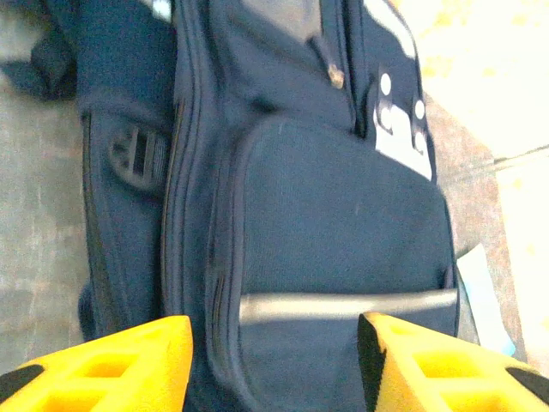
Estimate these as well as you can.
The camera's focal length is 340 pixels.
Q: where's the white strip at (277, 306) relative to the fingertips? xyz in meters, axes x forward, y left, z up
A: 0.071, -0.002, -0.014
